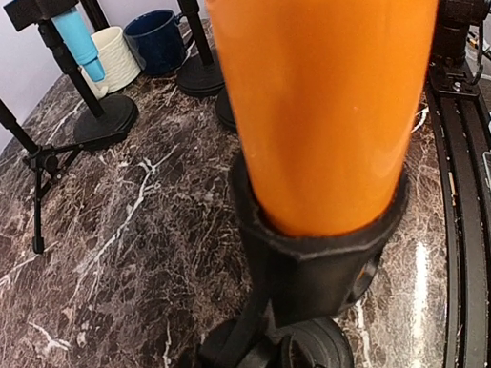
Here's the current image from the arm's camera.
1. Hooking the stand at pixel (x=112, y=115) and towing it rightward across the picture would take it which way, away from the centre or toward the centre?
toward the centre
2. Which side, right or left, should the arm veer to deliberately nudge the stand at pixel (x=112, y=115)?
left
